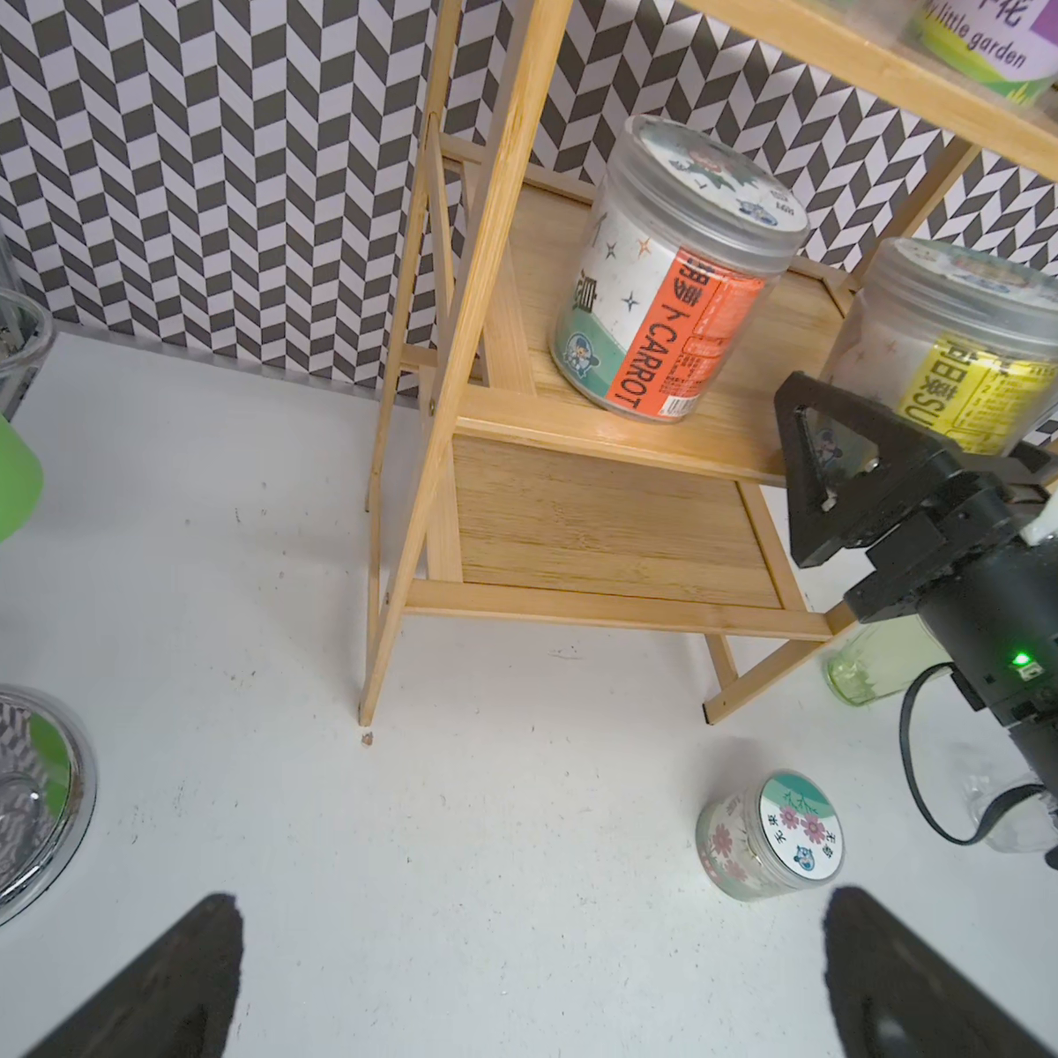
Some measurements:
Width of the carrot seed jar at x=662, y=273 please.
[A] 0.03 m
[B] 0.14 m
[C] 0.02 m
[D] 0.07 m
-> D
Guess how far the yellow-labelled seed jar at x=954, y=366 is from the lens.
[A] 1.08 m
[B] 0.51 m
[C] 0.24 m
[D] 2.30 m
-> C
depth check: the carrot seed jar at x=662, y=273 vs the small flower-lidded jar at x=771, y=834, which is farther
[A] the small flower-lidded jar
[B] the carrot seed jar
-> A
